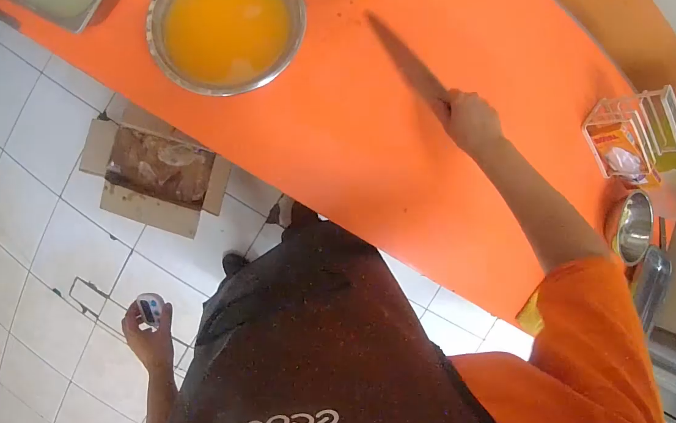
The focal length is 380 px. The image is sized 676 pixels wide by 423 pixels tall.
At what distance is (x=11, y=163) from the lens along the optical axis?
1.175 meters

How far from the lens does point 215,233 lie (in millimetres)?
1399

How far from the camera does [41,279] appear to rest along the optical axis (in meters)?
1.302

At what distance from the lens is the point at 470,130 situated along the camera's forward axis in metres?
0.514

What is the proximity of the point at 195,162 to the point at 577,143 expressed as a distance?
1.156 m

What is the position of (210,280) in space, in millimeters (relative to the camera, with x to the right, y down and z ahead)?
(-507, 287, 1442)

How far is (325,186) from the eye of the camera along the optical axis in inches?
24.47

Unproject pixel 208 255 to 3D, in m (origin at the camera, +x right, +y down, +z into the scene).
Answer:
(-0.504, 0.178, 1.409)

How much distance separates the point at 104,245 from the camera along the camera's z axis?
4.340ft

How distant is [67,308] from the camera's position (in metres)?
1.345

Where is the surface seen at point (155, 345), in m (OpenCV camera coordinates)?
(-0.314, 0.246, 0.582)

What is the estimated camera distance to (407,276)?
656 mm

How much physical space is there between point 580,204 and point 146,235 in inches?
58.35

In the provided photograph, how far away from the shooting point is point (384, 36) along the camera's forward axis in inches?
23.57
